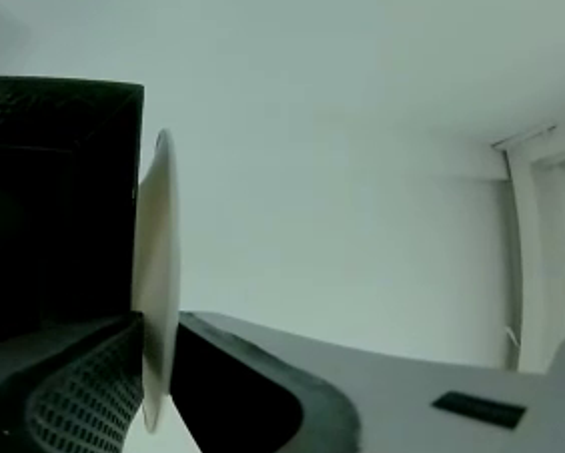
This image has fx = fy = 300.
Operator: Tell which is farther away: the spot at (185, 153) or the spot at (381, 29).
Robot: The spot at (185, 153)
Operator: So how far away from us is the spot at (299, 283) in this picture?
Robot: 99.4 centimetres
Operator: Report the depth value at the spot at (323, 105).
Robot: 90.0 centimetres
Operator: please estimate depth for the spot at (203, 81)
Robot: 68.7 centimetres
Operator: I want to know how far the spot at (377, 231) is from the camera.
Robot: 113.0 centimetres
Operator: Please tell me the depth of the spot at (415, 75) as seen from the camera.
Robot: 78.1 centimetres
Operator: Tell me the distance between the spot at (415, 75) and the spot at (381, 29).
Robot: 24.1 centimetres
